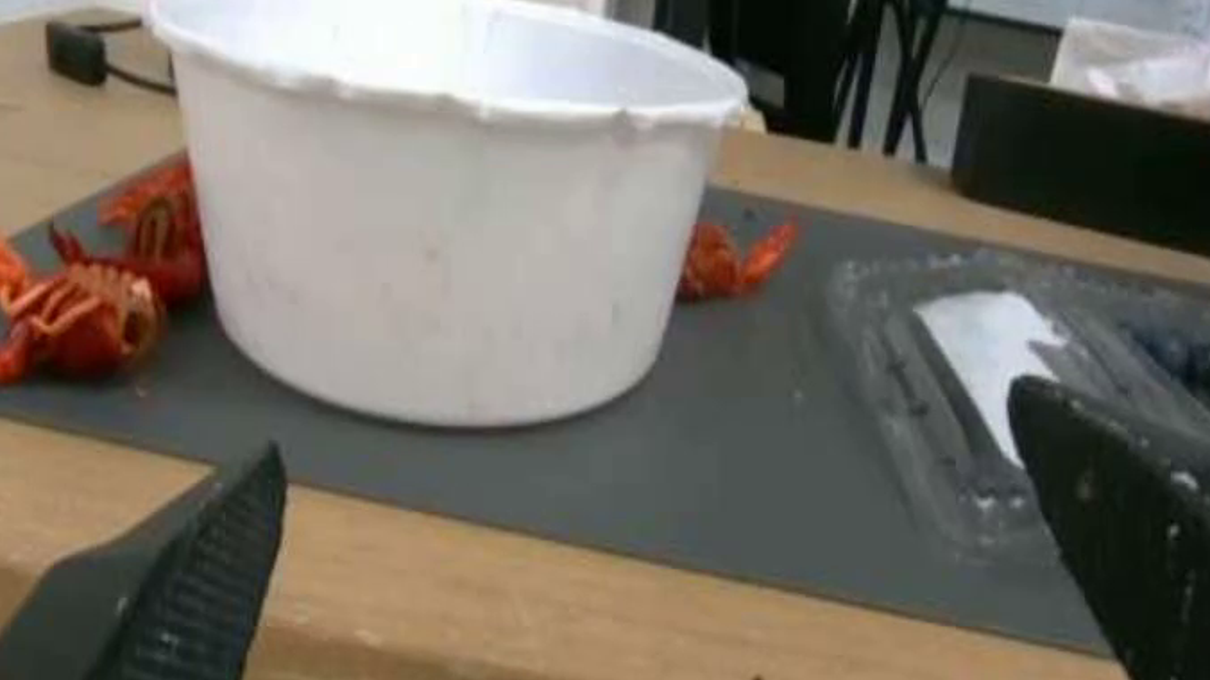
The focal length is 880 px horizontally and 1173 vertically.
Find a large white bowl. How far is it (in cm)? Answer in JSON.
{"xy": [453, 181], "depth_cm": 26.1}
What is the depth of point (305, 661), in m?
0.22
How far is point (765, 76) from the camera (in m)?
2.65
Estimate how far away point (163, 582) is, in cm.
8.7
